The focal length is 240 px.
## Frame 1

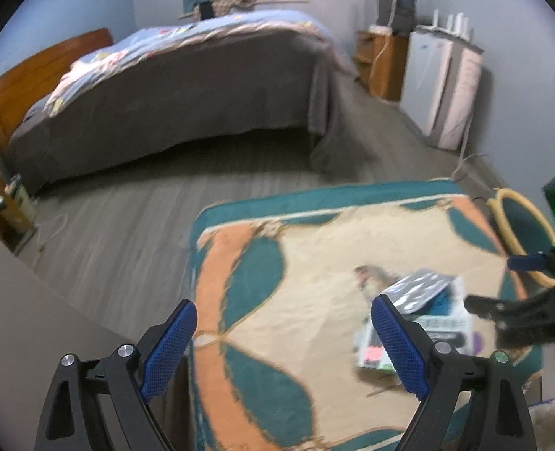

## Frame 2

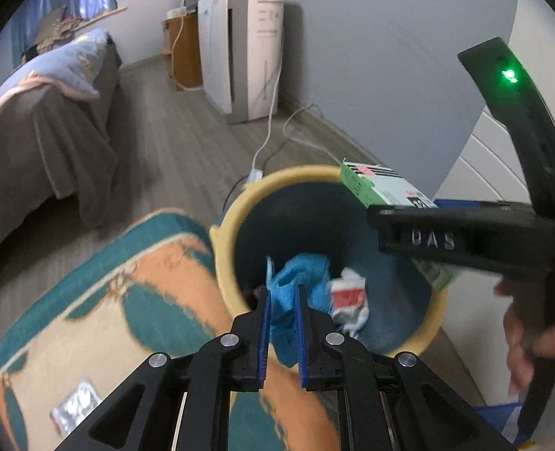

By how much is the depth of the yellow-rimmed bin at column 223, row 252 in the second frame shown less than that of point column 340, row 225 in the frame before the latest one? 12.6 cm
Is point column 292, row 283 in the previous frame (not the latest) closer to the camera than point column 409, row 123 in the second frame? yes
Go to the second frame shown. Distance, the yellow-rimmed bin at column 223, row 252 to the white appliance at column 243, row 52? around 78.7 cm
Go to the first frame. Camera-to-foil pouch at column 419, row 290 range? around 22.9 cm
